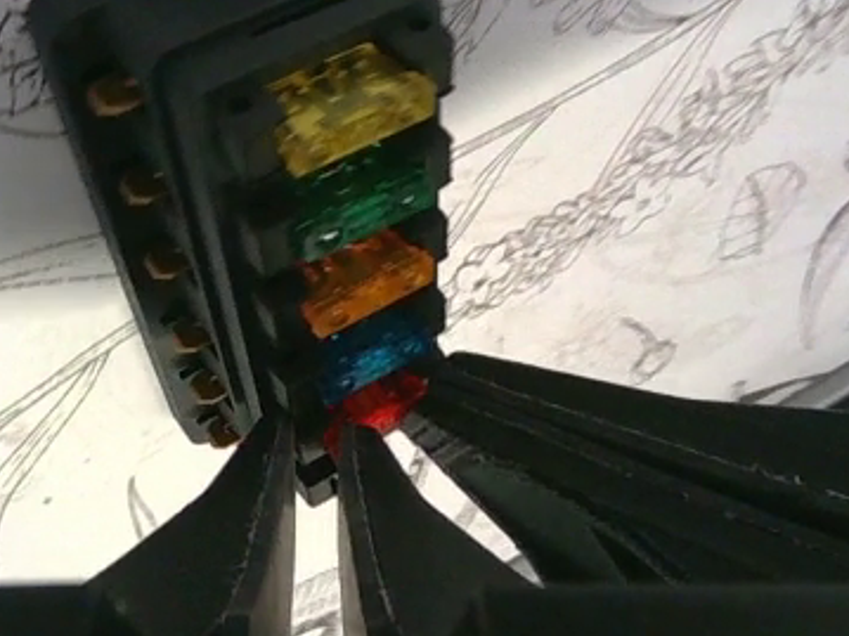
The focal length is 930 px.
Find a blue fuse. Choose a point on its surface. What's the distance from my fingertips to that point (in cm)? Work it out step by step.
Where the fingertips would meet: at (286, 439), depth ≈ 15.0 cm
Blue fuse: at (363, 353), depth ≈ 13.6 cm
Forward = object depth − fingertip depth = 13.6 − 15.0 = -1.4 cm
Right of the fingertips ≈ 1.2 cm
Down from the fingertips ≈ -1.4 cm
Straight-line distance = √(forward² + right² + down²) = √((-1.4)² + 1.2² + (-1.4)²) = 2.3 cm
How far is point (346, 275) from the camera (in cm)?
12.3
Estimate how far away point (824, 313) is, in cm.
38.1
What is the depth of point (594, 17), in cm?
17.3
